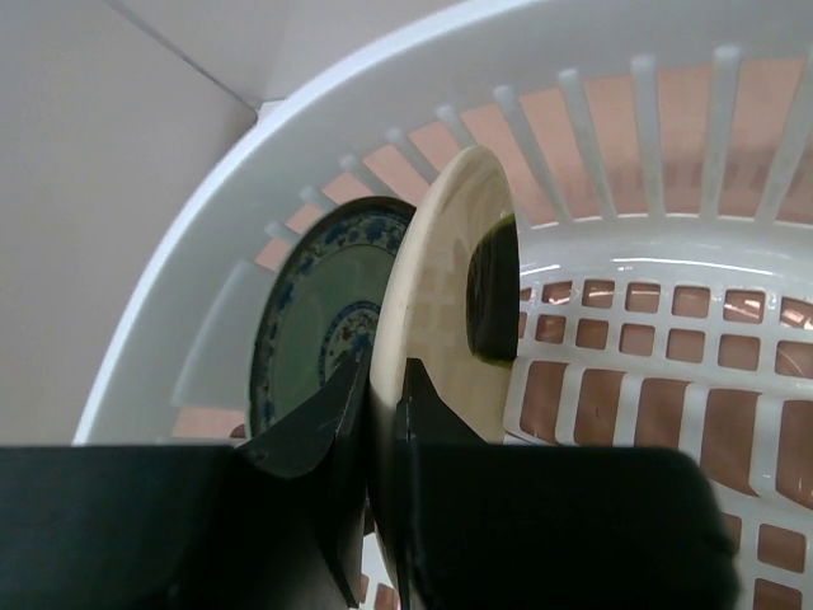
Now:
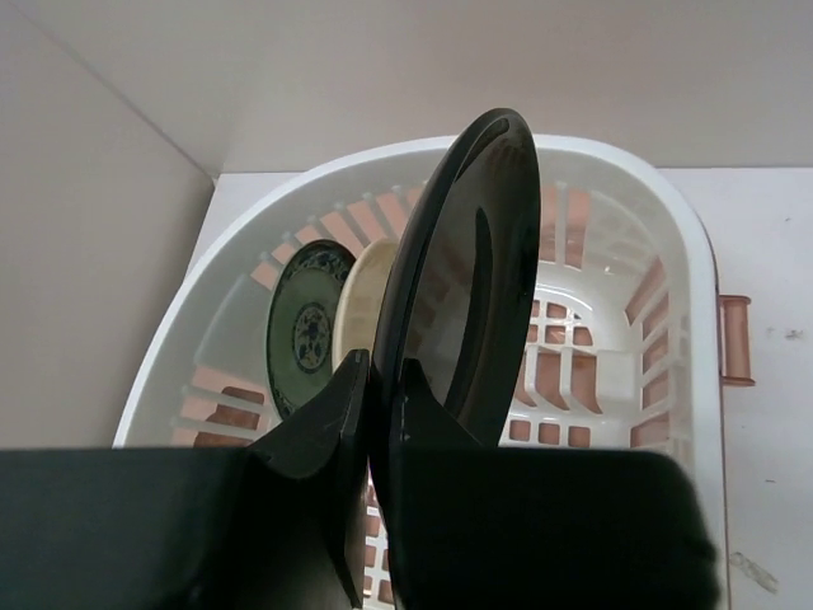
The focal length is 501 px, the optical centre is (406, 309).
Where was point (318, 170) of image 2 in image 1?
[349, 65]
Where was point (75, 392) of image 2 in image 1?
hidden
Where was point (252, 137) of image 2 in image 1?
[290, 44]
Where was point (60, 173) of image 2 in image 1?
[37, 112]
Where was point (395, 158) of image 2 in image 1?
[501, 20]
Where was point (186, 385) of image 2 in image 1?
[164, 437]
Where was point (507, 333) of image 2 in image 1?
moved
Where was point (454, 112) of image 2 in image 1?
out of view
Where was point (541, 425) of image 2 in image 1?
[762, 522]
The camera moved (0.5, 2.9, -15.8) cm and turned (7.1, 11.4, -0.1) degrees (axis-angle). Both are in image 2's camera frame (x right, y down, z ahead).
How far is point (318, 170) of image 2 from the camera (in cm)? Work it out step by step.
Match in image 1: (349, 65)
Lens distortion: small
Corrected for the turn = (349, 65) rotated by (-7.1, -11.4, 0.1) degrees = (250, 129)
Shift in x = 250 − 318 = -68 px
Pixels from centre = 250 − 406 = -156 px
Depth = (focal length × move right − pixels from centre × move ahead) / shift = (501 × 0.5 − (-156) × (-15.8)) / (-68) = (250.5 − 2464.8) / (-68) = -2214.3 / (-68) = 32.6 cm
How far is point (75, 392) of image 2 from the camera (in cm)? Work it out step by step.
Match in image 1: hidden, so can't triangulate
Depth by eye ≈ 47.6 cm
